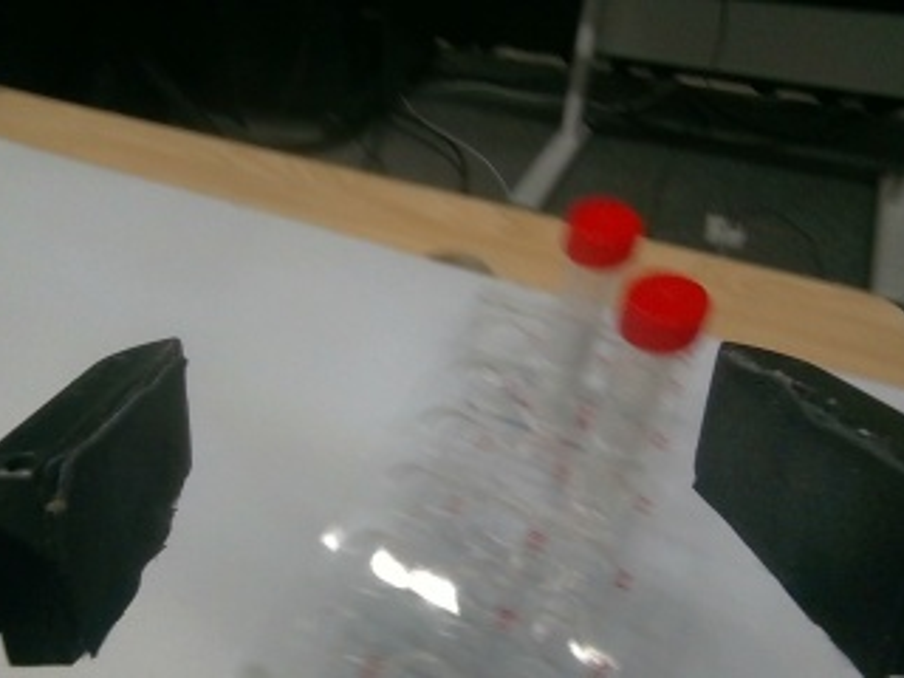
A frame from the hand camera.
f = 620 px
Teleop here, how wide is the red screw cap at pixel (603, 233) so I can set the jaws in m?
approximately 0.019 meters

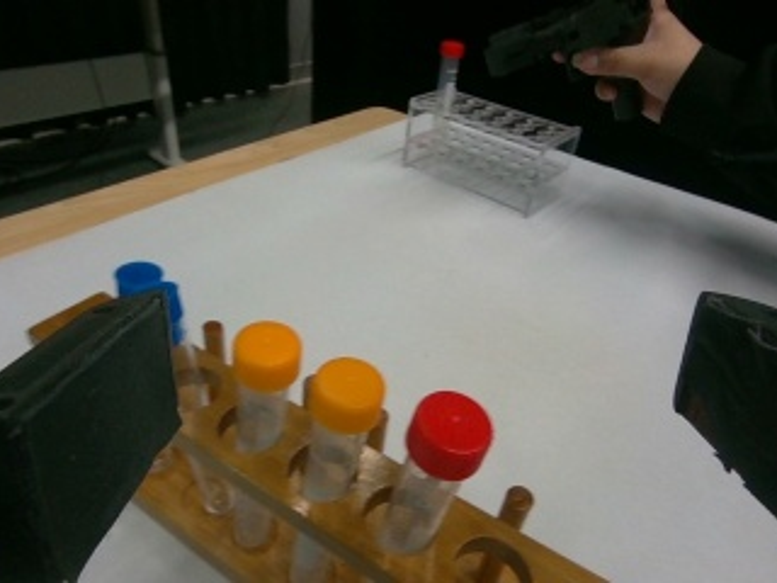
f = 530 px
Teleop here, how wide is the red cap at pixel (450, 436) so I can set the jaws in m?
approximately 0.019 meters

